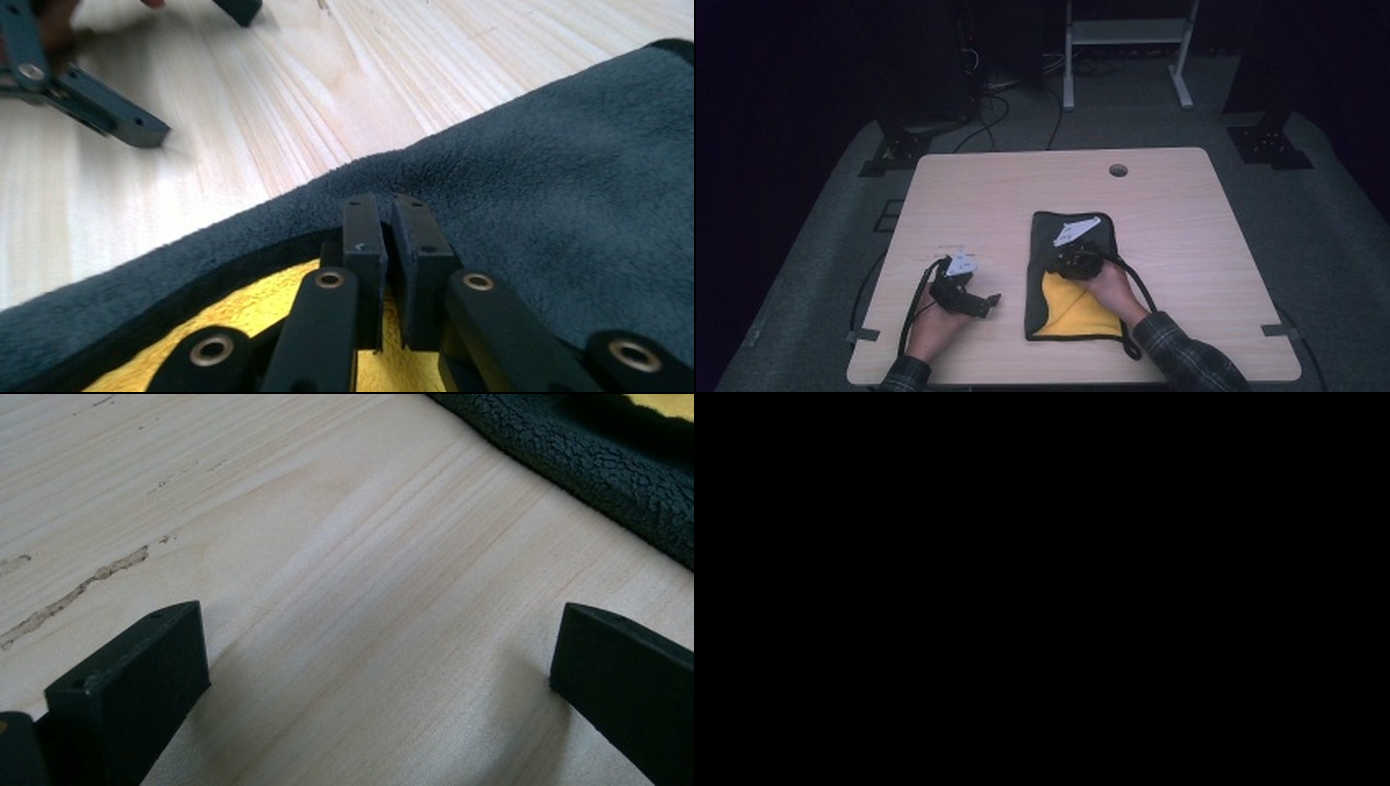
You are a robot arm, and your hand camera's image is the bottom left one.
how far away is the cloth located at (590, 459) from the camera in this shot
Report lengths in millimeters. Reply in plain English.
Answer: The range from the camera to the cloth located at (590, 459) is 119 millimeters.
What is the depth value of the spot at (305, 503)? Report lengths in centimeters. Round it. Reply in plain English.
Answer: In camera coordinates, the spot at (305, 503) has a depth of 12 centimeters.
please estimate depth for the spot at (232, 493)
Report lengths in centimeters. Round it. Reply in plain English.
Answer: The spot at (232, 493) appears at a camera distance of 13 centimeters.
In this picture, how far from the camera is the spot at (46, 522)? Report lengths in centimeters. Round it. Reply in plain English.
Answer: The depth of the spot at (46, 522) is 12 centimeters.
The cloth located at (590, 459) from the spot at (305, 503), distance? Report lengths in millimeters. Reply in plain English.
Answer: A straight line from the cloth located at (590, 459) to the spot at (305, 503) would be 98 millimeters long.
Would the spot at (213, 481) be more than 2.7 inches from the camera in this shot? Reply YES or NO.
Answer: YES
